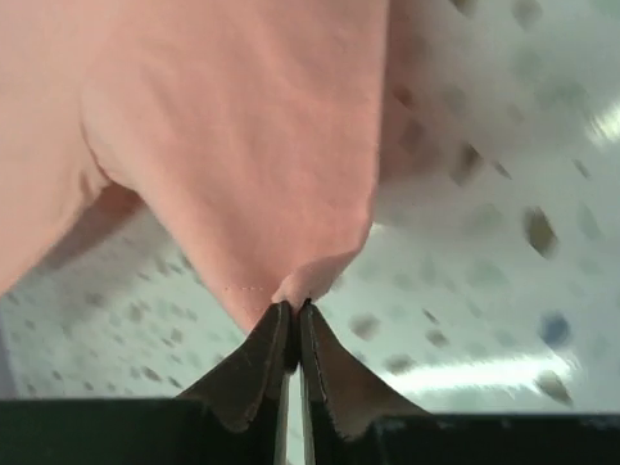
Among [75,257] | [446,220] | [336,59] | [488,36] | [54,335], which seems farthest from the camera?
[54,335]

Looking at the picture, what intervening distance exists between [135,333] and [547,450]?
1.707ft

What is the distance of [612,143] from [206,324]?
32.1cm

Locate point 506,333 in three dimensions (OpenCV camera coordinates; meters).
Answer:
(0.099, 0.051, 0.253)

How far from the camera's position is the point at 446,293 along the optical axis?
0.897 ft

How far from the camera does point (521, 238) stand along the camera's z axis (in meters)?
0.244

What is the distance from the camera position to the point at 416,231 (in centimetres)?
28.2

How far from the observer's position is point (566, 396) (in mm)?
236

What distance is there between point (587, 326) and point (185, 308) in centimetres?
31.9

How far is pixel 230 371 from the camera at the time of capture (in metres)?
0.091

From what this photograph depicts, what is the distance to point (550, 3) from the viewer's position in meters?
0.227

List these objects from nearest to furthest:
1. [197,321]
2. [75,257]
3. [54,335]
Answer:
[197,321], [75,257], [54,335]

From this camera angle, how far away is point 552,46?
0.228 m

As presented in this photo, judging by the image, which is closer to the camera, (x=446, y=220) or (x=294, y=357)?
(x=294, y=357)

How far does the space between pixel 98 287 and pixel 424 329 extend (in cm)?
40.4

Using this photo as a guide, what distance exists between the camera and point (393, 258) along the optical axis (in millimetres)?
294

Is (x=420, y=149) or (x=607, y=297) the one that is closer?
(x=607, y=297)

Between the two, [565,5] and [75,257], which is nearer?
[565,5]

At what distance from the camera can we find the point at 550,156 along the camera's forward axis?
0.763 feet

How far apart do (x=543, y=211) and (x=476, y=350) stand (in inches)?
3.12

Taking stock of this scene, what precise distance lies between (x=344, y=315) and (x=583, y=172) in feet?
0.523

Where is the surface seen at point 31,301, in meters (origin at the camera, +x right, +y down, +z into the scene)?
(-0.399, 0.098, 0.705)

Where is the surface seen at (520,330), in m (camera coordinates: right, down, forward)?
(0.104, 0.048, 0.248)
